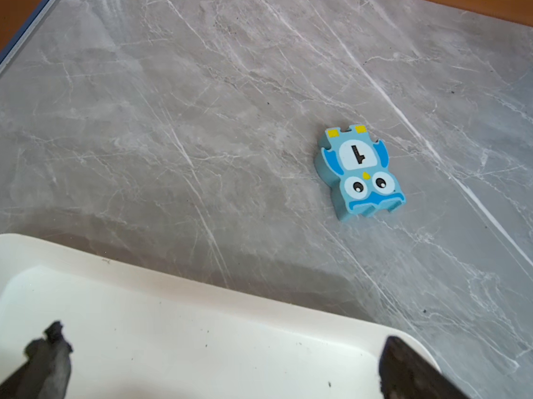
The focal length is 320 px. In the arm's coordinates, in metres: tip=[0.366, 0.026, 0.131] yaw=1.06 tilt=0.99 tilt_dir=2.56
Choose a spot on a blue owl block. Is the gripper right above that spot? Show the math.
Blue owl block: at (359, 170)
Spot straight below the gripper: (211, 361)
Gap right in the picture: about 0.110 m
Gap up in the picture: about 0.119 m
Picture right, in the arm's axes = (cos(yaw), sin(yaw)) = (cos(1.06), sin(1.06)) = (0.489, 0.872)
Picture up, in the arm's axes = (-sin(yaw), cos(yaw)) = (-0.872, 0.489)
Move = gap right * picture right + gap up * picture up = 0.110 * (0.489, 0.872) + 0.119 * (-0.872, 0.489) = (-0.050, 0.154) m
New position = tip + move = (0.366, 0.026) + (-0.050, 0.154) = (0.316, 0.180) m
Length of the move = sqrt((-0.050)^2 + 0.154^2) = 0.162 m
Lined up (within 0.02 m)? 0.162 >= 0.02, so no
